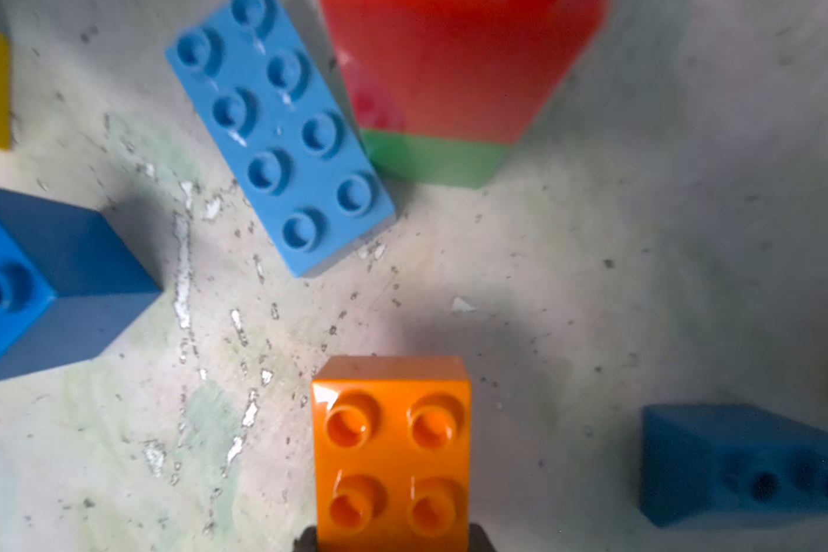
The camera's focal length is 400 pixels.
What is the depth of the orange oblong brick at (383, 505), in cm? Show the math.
True size ≈ 3.0 cm
Edge pixels: (317, 505), (467, 505)
Apparent size = 467 − 317 = 150 px
Depth = focal length × true size / apparent size = 400 × 3.0 / 150 = 8.0 cm
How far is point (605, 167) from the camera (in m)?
0.116
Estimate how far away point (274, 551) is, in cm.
13.0
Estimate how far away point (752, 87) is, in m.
0.113
